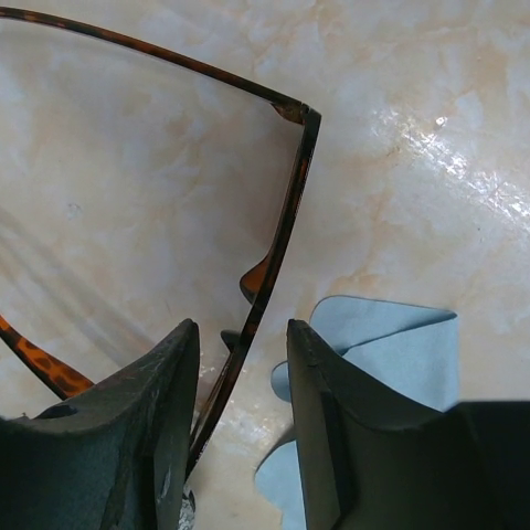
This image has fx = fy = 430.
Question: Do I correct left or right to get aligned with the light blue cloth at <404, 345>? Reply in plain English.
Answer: Aligning the TCP with the light blue cloth at <404, 345> requires a shift to the right.

